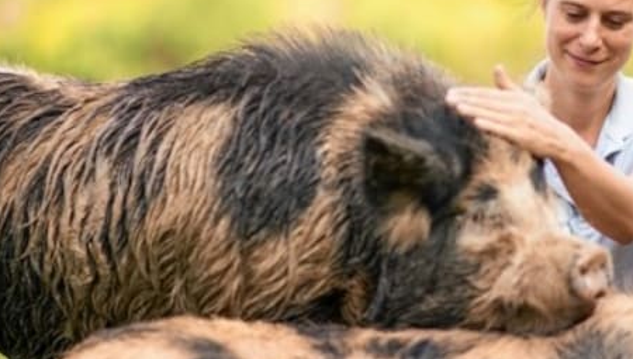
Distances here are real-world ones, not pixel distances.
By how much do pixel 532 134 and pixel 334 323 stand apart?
79cm

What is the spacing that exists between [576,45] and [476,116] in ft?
3.97

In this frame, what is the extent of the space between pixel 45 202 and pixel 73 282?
266 millimetres

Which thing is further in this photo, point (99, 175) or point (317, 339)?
point (99, 175)

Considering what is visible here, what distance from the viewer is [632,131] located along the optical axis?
560 centimetres

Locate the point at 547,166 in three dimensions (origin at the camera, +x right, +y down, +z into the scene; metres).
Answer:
(0.86, -0.05, 5.52)

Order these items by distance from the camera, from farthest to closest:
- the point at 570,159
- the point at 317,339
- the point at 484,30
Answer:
the point at 484,30
the point at 570,159
the point at 317,339

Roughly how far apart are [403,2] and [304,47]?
125 feet

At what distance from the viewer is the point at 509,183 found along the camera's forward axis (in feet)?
14.1

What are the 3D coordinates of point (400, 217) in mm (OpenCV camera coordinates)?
(239, 108, 4277)

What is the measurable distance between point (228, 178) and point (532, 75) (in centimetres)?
166

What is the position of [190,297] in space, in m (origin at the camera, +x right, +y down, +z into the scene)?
(-0.37, 0.35, 4.50)

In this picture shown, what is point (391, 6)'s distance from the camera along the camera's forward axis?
137 ft

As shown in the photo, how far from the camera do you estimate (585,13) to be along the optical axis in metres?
5.33

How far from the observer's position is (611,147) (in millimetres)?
5599

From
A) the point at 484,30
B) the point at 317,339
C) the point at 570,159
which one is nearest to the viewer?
the point at 317,339

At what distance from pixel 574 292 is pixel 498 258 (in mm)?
322

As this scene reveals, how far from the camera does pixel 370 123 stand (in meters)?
4.44

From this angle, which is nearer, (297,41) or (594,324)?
(594,324)

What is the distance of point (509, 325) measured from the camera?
4024 mm

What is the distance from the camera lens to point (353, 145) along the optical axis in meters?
4.40

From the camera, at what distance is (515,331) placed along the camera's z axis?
13.1 ft

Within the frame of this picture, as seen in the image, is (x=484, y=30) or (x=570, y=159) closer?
(x=570, y=159)
